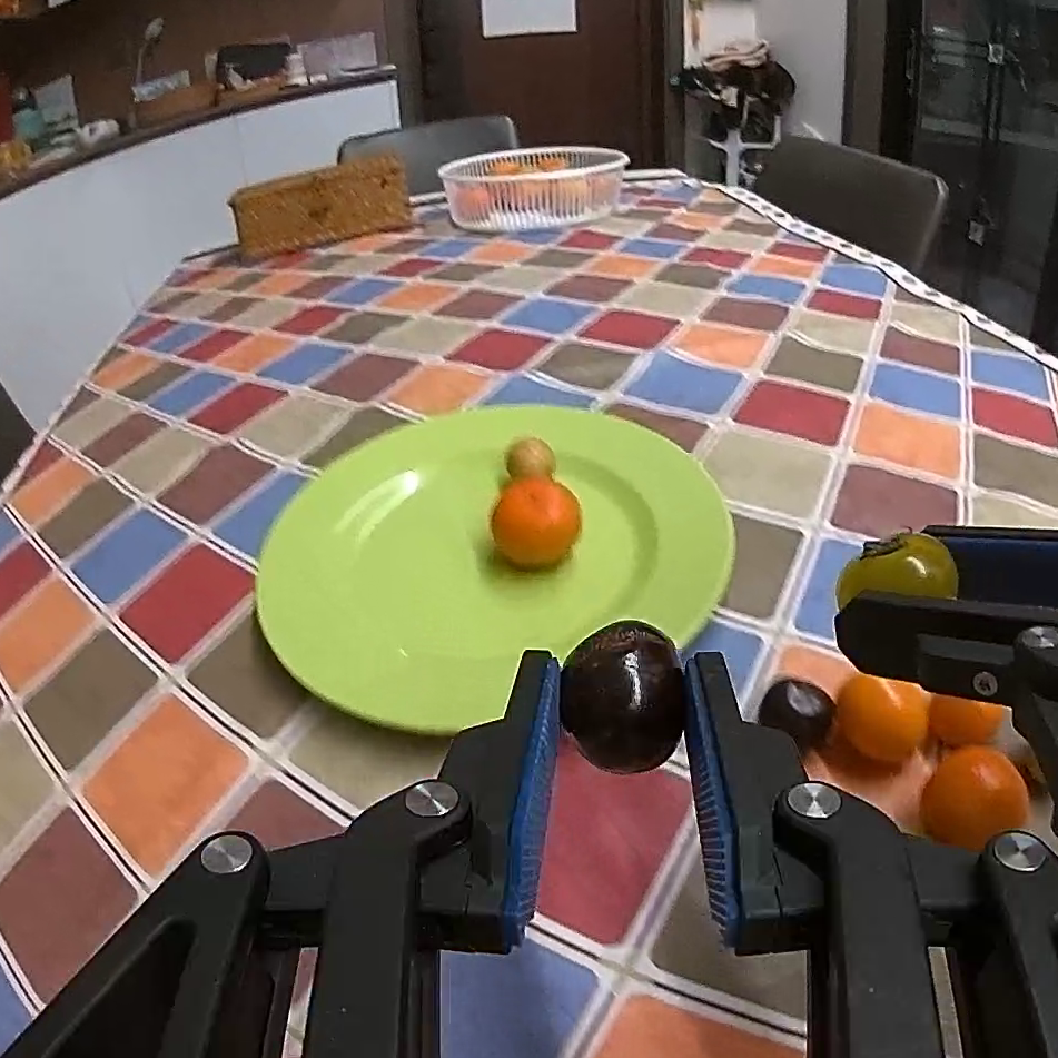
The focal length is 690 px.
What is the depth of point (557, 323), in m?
0.553
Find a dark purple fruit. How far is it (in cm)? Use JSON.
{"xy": [624, 696], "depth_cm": 11.5}
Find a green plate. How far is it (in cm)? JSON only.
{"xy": [363, 589], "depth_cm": 29.6}
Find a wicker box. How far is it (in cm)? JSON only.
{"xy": [324, 205], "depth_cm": 81.3}
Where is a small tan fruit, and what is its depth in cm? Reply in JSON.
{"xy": [530, 457], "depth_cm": 34.4}
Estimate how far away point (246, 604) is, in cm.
29.4
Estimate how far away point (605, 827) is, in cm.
21.0
